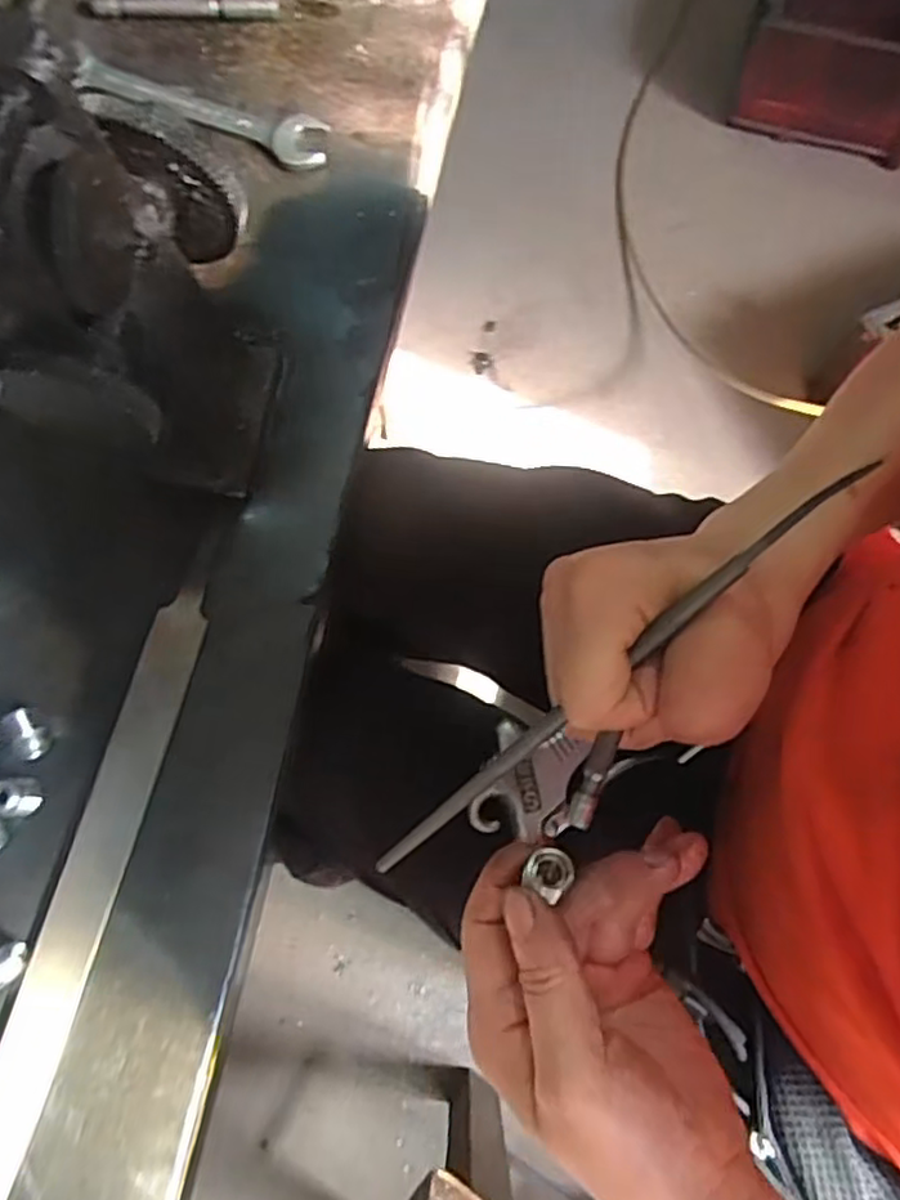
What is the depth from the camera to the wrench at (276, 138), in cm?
44.3
